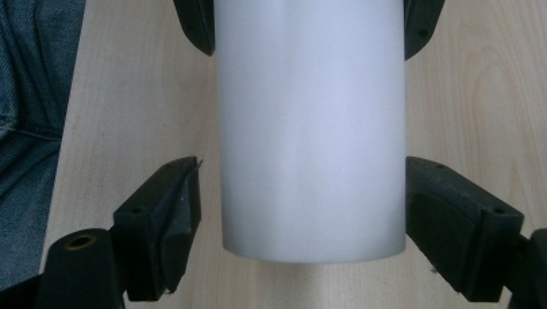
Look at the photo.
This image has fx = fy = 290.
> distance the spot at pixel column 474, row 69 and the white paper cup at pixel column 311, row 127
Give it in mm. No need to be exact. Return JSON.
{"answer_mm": 165}
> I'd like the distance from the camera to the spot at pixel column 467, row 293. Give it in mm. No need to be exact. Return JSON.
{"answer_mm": 70}
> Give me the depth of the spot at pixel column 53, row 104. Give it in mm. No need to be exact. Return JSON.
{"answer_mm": 246}
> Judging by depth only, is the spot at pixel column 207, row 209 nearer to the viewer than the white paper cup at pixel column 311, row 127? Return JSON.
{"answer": false}
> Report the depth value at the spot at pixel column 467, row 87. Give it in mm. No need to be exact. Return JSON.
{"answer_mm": 184}
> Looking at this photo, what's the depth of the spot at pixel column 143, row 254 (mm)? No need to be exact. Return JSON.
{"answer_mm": 65}
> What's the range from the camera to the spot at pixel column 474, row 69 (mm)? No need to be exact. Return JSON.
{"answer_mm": 187}
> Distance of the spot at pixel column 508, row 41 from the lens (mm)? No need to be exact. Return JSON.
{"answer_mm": 194}
